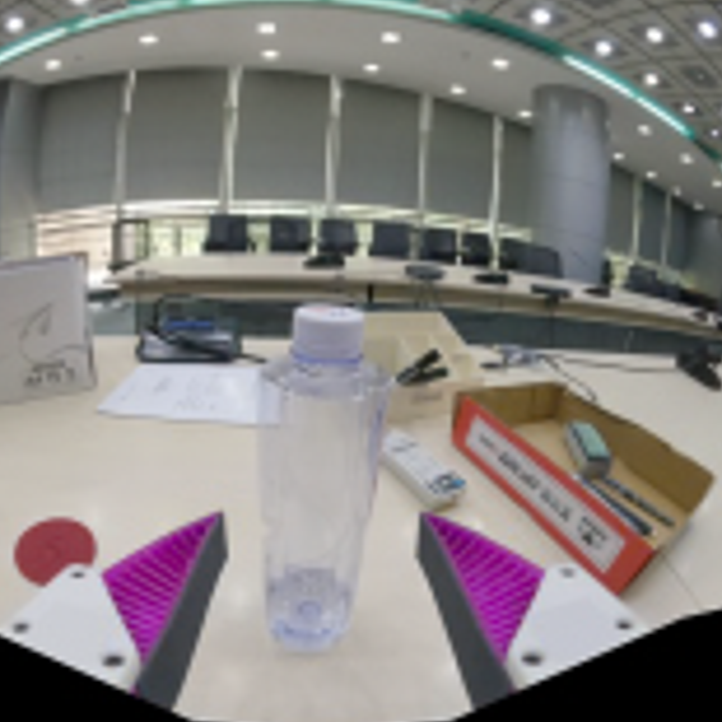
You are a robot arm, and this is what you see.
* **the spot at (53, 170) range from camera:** 3.64 m
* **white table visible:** yes
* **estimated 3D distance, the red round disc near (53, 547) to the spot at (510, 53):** 4.74 m
